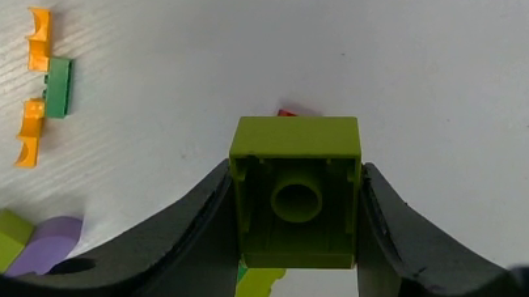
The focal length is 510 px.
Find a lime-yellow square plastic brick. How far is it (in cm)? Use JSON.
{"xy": [0, 237], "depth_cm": 25.3}
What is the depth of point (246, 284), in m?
0.30
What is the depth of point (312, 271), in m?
0.35
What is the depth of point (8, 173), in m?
0.28
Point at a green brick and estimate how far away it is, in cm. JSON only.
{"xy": [293, 165], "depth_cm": 13.2}
